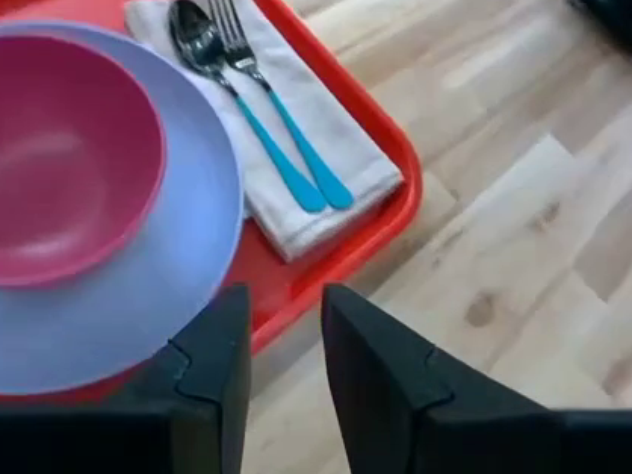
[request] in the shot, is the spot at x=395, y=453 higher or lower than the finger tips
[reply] lower
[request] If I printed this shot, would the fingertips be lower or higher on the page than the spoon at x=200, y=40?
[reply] lower
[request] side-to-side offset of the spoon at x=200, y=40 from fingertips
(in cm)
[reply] left 5.0 cm
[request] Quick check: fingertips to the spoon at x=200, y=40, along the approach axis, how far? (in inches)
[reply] 12.8 in
